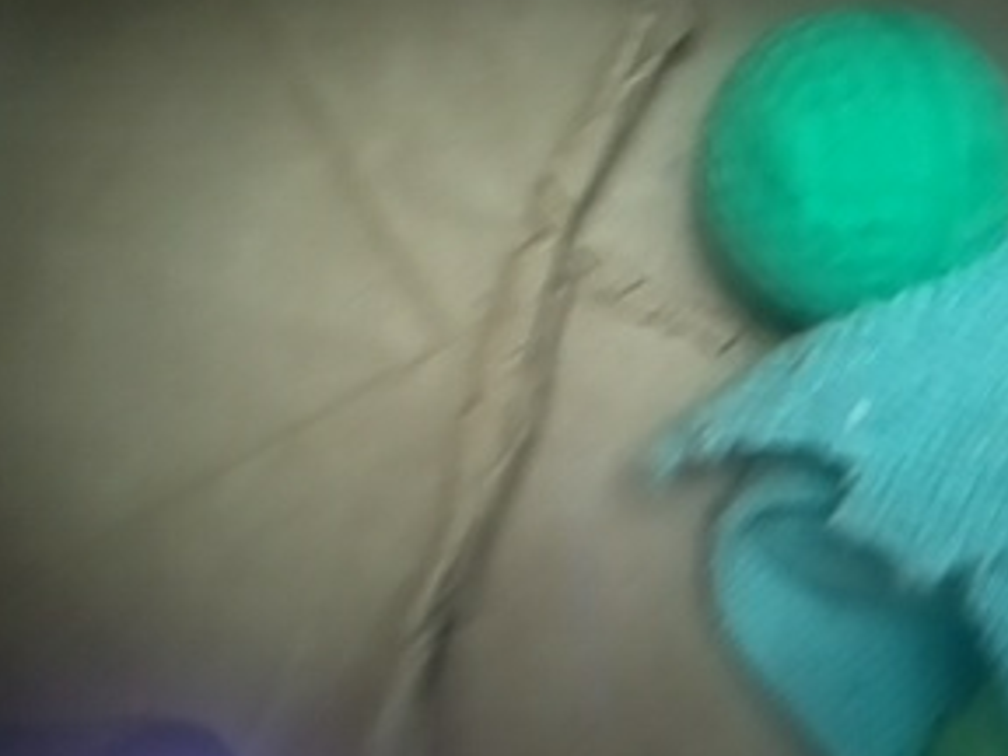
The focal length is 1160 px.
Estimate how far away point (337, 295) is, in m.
0.166
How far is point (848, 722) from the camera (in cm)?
15.9
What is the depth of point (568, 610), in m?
0.164
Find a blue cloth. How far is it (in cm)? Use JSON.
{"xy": [999, 460], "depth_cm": 13.2}
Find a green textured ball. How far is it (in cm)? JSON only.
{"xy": [866, 145], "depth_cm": 13.6}
